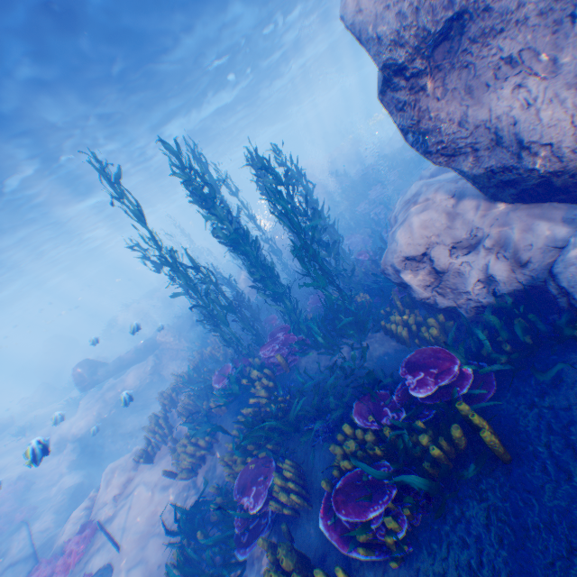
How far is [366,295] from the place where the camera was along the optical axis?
29.9 ft

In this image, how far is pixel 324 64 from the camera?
3366cm

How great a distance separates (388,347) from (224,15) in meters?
16.5

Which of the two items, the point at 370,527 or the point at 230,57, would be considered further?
the point at 230,57

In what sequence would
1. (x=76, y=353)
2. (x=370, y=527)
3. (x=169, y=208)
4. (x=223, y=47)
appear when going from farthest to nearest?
(x=169, y=208), (x=76, y=353), (x=223, y=47), (x=370, y=527)

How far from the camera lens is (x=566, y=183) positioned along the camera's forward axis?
462 cm

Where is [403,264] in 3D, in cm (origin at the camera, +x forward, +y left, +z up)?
(669, -267, 55)

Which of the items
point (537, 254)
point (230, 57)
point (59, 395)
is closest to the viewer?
point (537, 254)

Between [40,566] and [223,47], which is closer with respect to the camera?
[40,566]

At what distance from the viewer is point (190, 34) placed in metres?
13.1

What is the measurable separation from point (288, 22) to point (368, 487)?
79.7ft

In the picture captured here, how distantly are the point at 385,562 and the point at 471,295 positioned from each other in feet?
15.2

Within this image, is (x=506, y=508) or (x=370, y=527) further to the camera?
(x=370, y=527)

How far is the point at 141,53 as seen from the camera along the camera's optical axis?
12148mm

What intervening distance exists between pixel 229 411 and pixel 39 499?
15433 millimetres

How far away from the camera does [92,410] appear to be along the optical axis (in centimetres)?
1900

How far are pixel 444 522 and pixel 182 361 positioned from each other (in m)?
17.1

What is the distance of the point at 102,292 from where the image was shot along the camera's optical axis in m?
57.1

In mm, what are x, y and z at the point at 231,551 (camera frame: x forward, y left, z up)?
(6062, 1203, -5523)

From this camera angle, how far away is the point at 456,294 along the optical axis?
6.05m

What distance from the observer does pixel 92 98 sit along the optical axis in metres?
12.7

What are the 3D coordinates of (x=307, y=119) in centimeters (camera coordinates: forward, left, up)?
(7288, -490, 4270)

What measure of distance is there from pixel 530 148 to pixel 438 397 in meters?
4.20
